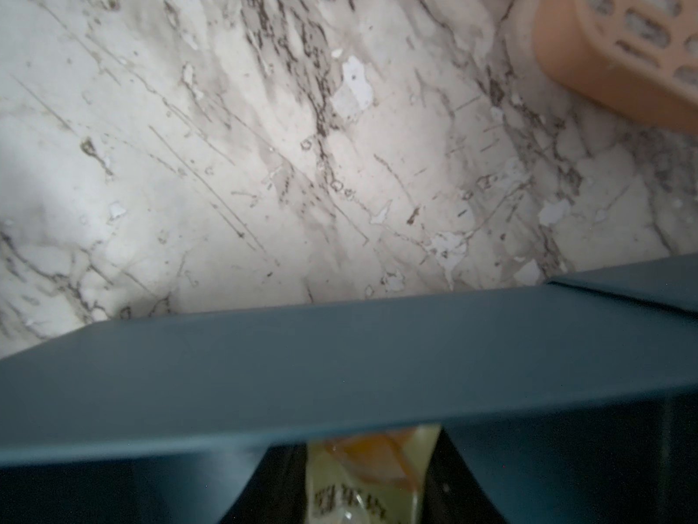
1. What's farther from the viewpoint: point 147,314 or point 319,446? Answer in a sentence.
The farther one is point 147,314.
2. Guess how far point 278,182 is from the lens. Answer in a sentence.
Point 278,182 sits about 9.4 cm away.
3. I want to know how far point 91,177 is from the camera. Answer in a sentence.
Point 91,177 sits about 8.8 cm away.
